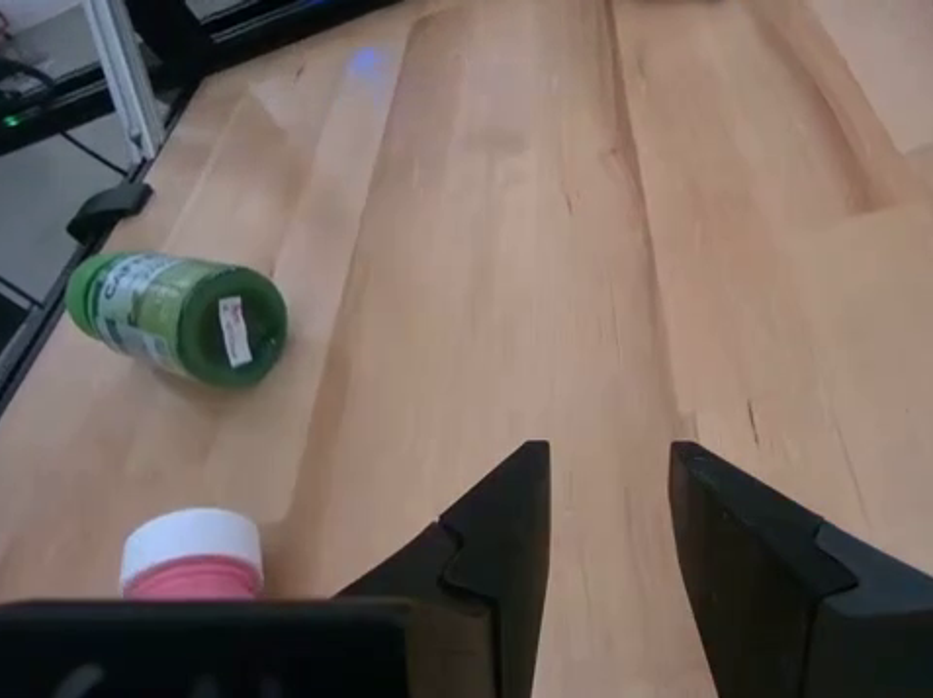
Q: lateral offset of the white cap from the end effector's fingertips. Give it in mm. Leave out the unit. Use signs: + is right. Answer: -117
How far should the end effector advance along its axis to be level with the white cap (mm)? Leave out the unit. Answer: 59
